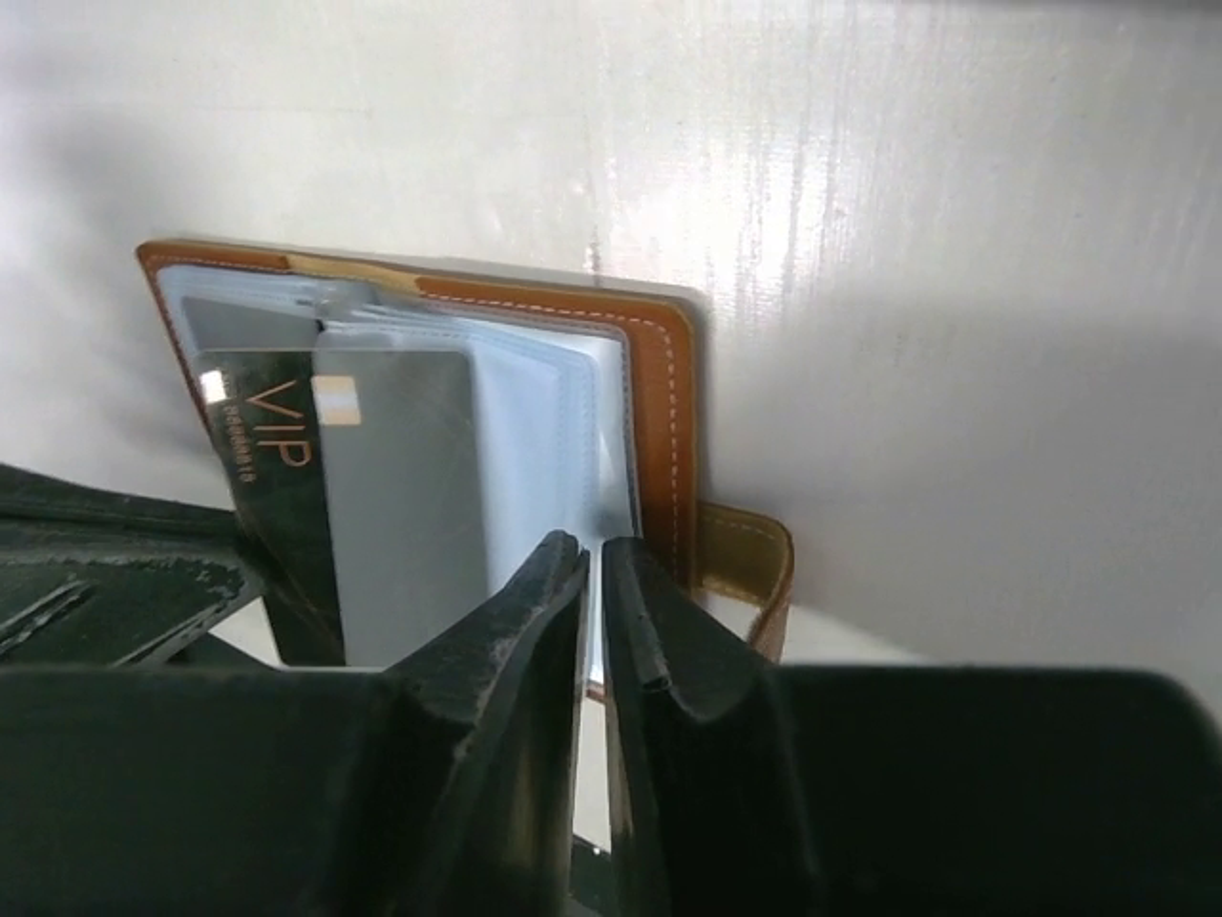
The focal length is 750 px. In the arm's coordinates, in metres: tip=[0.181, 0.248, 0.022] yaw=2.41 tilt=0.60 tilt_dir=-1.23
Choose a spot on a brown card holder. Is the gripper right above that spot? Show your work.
Brown card holder: pixel (718, 549)
Going straight down, the gripper lands at: (596, 543)
Gap right in the image ≈ 0.024 m
Gap up in the image ≈ 0.004 m
Image right, in the arm's axes = (cos(yaw), sin(yaw)) = (cos(2.41), sin(2.41)) = (-0.744, 0.668)
Image up, in the arm's axes = (-sin(yaw), cos(yaw)) = (-0.668, -0.744)
Move = gap right × image right + gap up × image up = 0.024 × (-0.744, 0.668) + 0.004 × (-0.668, -0.744) = (-0.021, 0.013) m
Goal = tip + move = (0.181, 0.248) + (-0.021, 0.013) = (0.160, 0.261) m
Length of the move = √((-0.021)² + 0.013²) = 0.025 m
Lined up (within 0.02 m)? 0.025 ≥ 0.02, so no
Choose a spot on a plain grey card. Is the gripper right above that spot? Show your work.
Plain grey card: pixel (396, 409)
Going straight down, the gripper lands at: (596, 543)
Gap right in the image ≈ -0.044 m
Gap up in the image ≈ 0.020 m
Image right, in the arm's axes = (cos(yaw), sin(yaw)) = (cos(2.41), sin(2.41)) = (-0.744, 0.668)
Image up, in the arm's axes = (-sin(yaw), cos(yaw)) = (-0.668, -0.744)
Move = gap right × image right + gap up × image up = -0.044 × (-0.744, 0.668) + 0.020 × (-0.668, -0.744) = (0.019, -0.044) m
Goal = tip + move = (0.181, 0.248) + (0.019, -0.044) = (0.200, 0.204) m
Length of the move = √(0.019² + (-0.044)²) = 0.048 m
Lined up (within 0.02 m)? 0.048 ≥ 0.02, so no
